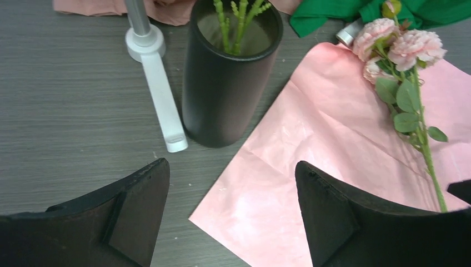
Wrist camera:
Question: Scanning this photo from bottom to top, which do you reach first, the black vase @ 224,77 or the long stem @ 426,147?
Answer: the long stem

Question: Listing them right to left as the camera sees them, which should I name first, the flower @ 417,45 or the black vase @ 224,77?
Answer: the flower

Question: If the arm picks up objects in order from the right of the image to the left, which does it grab first, the black vase @ 224,77 or the long stem @ 426,147?
Answer: the long stem

